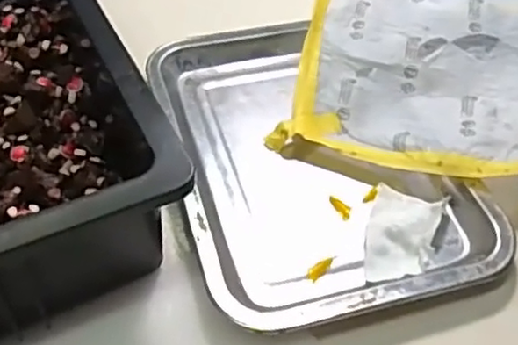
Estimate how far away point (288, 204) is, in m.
0.439
